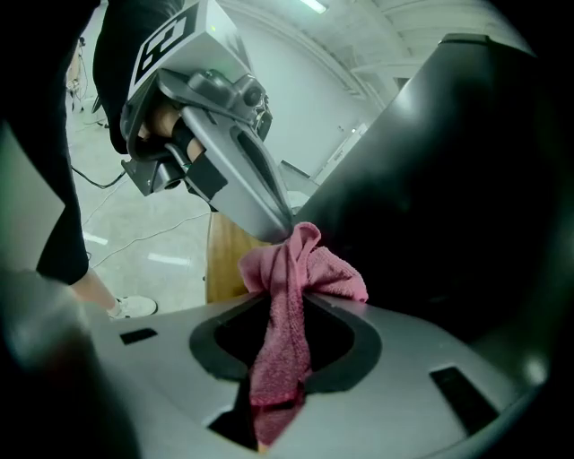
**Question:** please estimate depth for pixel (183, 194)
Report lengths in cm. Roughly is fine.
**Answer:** 121 centimeters

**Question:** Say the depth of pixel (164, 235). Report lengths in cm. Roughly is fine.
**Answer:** 89 centimeters

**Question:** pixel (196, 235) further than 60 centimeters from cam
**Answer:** yep

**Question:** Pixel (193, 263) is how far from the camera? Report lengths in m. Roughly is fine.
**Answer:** 0.91 meters

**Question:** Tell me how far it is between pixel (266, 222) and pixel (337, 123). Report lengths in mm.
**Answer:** 3758 millimeters

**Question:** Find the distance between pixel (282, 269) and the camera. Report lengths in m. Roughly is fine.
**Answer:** 0.11 meters

